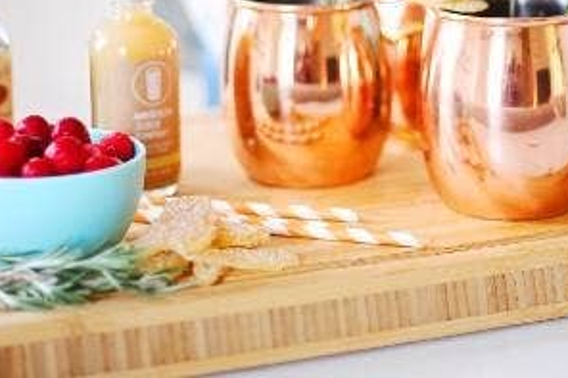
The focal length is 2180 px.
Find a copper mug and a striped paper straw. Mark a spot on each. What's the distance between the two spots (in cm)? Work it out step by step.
Copper mug: pixel (524, 106), depth ≈ 106.7 cm
Striped paper straw: pixel (267, 210), depth ≈ 110.0 cm
Gap in the image plane ≈ 13.8 cm
Depth gap = 110.0 - 106.7 = 3.3 cm
Straight-line distance = √(gap in the image plane² + depth gap²) = √(13.8² + 3.3²) = 14.2 cm
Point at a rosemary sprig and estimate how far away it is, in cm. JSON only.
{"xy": [62, 277], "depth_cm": 99.2}
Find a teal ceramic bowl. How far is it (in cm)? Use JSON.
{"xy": [37, 208], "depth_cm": 100.7}
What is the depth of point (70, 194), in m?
1.009
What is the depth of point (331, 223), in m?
1.090
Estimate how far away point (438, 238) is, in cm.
107.0
